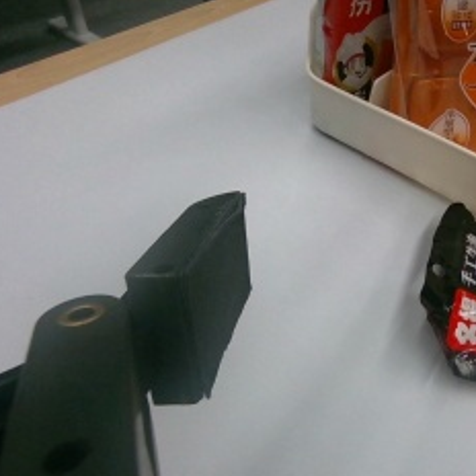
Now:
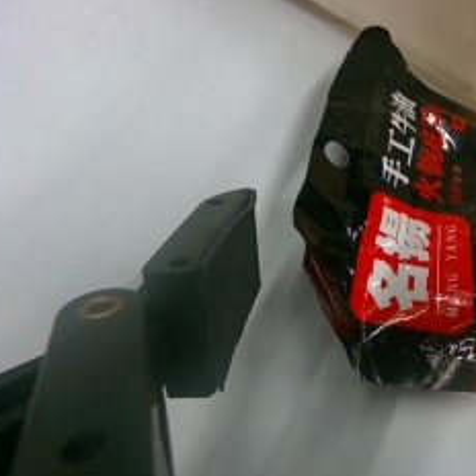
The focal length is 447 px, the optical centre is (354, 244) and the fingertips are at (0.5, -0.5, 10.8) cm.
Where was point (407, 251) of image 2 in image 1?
[474, 318]
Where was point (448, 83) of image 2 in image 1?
out of view
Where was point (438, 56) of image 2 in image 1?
out of view
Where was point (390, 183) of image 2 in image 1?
[466, 284]
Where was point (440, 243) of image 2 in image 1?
out of view
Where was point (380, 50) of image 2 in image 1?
[460, 213]
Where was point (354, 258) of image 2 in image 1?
[447, 320]
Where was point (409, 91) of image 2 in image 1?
out of view
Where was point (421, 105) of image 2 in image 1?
out of view
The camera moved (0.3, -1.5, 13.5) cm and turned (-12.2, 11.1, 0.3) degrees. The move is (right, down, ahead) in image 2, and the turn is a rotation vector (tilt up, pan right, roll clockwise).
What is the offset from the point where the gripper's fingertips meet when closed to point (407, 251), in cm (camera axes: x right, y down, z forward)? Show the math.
Match in image 1: (474, 318)
Lens distortion: small
With the camera's turn undone = (474, 318) rotated by (12.2, -11.1, -0.3) degrees = (384, 221)
Disparity in y = 221 - 251 = -30 px
Pixels from centre = 221 - 244 = -23 px
Depth = (focal length * move down - pixels from centre * move ahead) / disparity = (447 * (-1.5) - (-23) * 13.5) / (-30) = (-670.5 - (-310.5)) / (-30) = -360 / (-30) = 12.0 cm
Right of the camera = (x - centre x) * depth / focal length = (407 - 354) * 12.0 / 447 = 1.4 cm
Down from the camera = (y - centre y) * depth / focal length = (251 - 244) * 12.0 / 447 = 0.2 cm
From the fingertips = (right, down, depth) - fingertips = (1.4, 0.2, 12.0) - (0.5, -0.5, 10.8) = (0.9, 0.7, 1.2) cm
Between the fingers? maybe
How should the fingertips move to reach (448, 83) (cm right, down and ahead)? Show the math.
Match in image 1: out of view, so can't triangulate
Depth: about 17.5 cm
Right of the camera = (x - centre x) * depth / focal length = (448 - 354) * 17.5 / 447 = 3.7 cm
Down from the camera = (y - centre y) * depth / focal length = (83 - 244) * 17.5 / 447 = -6.3 cm
From the fingertips = (right, down, depth) - fingertips = (3.7, -6.3, 17.5) - (0.5, -0.5, 10.8) = (3.2, -5.8, 6.7) cm
Between the fingers? no
